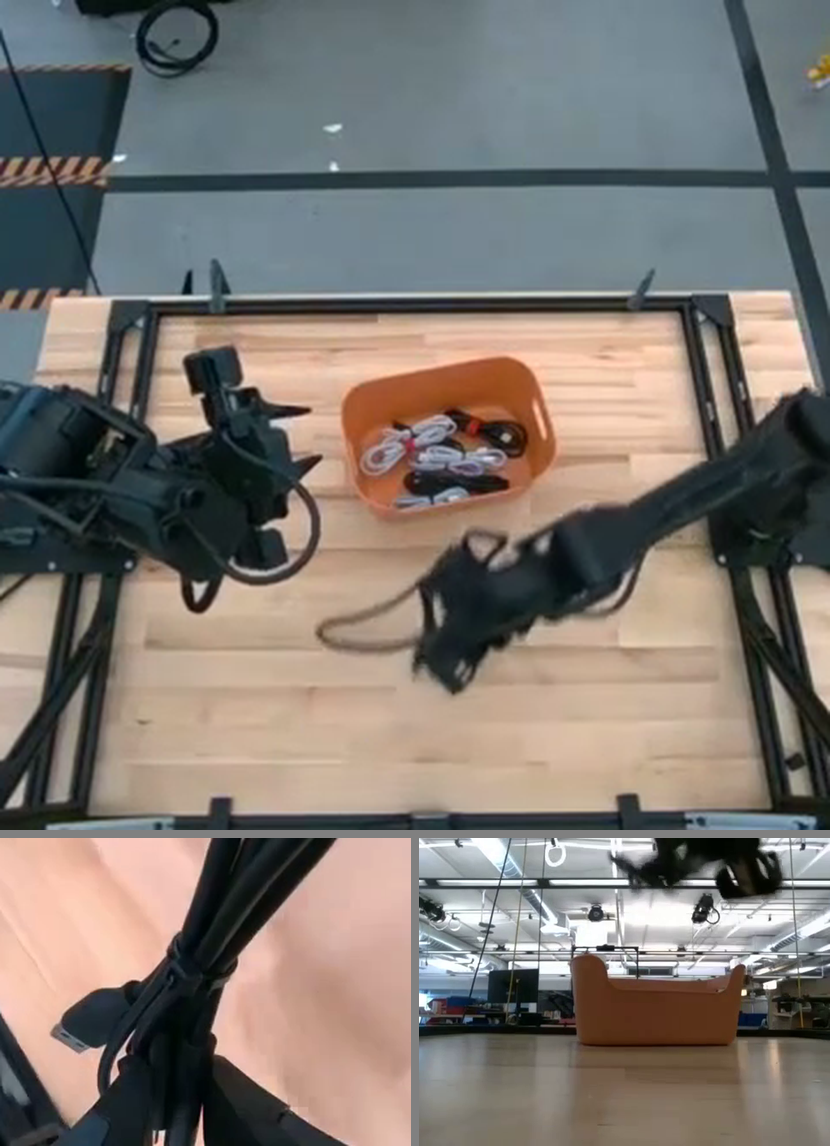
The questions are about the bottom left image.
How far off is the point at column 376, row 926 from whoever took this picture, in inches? about 8.0in
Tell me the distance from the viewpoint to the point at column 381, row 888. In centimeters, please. about 20.1cm
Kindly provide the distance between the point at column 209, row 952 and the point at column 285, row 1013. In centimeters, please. about 14.9cm
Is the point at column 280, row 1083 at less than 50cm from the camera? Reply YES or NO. YES
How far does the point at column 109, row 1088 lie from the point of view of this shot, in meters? about 0.082m
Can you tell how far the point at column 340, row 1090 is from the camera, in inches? about 8.5in
